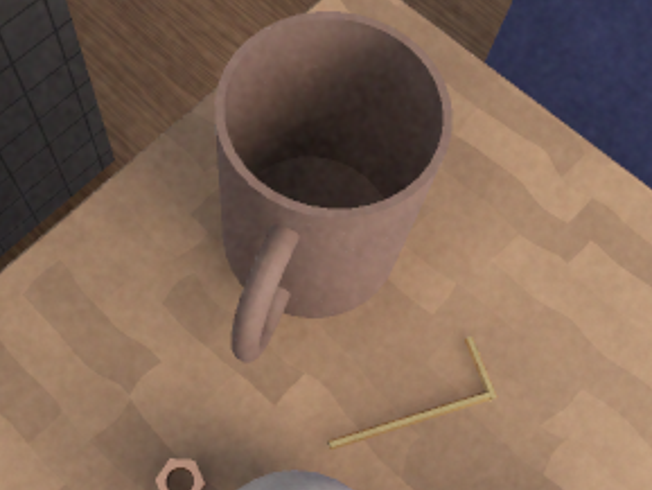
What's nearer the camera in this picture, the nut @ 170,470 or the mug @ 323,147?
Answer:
nut
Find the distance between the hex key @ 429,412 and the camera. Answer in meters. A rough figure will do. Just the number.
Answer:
0.34
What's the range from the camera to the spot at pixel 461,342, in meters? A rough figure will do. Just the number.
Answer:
0.36
